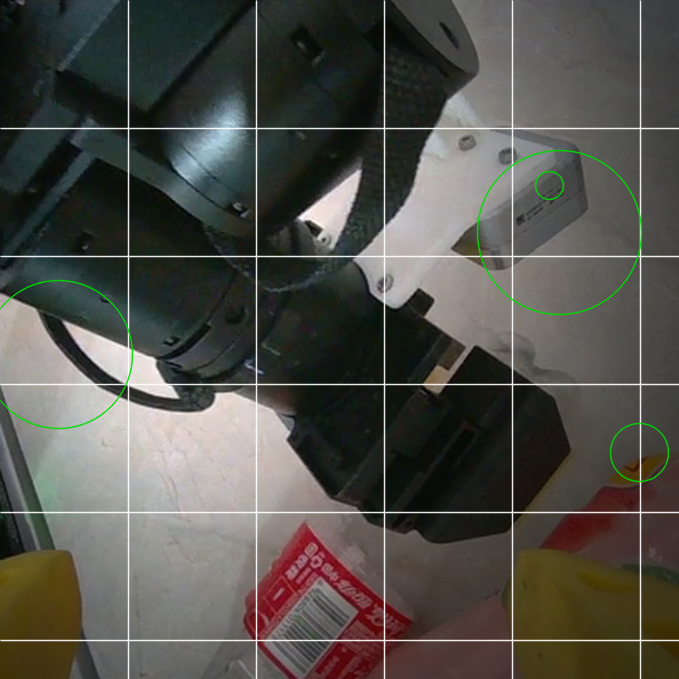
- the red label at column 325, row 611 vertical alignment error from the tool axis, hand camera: down by 0.13 meters
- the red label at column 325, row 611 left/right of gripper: right
